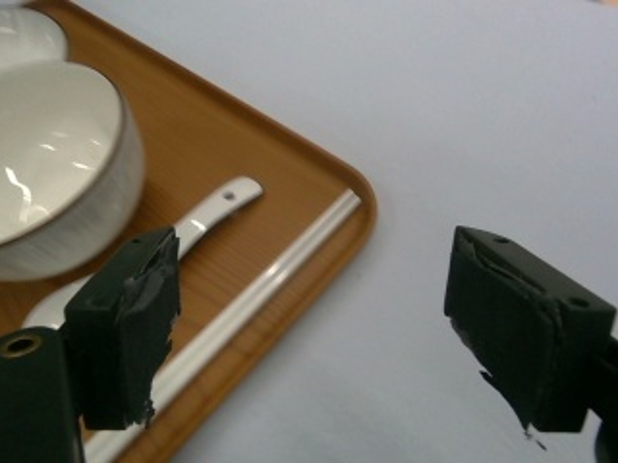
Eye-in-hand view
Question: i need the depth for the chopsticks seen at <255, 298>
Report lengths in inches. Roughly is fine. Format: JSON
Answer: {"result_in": 8}

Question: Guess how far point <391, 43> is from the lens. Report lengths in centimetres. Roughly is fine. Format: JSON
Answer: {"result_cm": 30}

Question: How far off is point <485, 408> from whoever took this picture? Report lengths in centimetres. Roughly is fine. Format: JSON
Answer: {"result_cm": 17}

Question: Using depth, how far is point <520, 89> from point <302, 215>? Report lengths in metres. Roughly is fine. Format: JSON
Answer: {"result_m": 0.16}

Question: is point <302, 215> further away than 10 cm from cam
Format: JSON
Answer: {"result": true}

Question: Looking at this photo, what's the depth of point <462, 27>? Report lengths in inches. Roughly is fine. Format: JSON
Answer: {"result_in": 12}

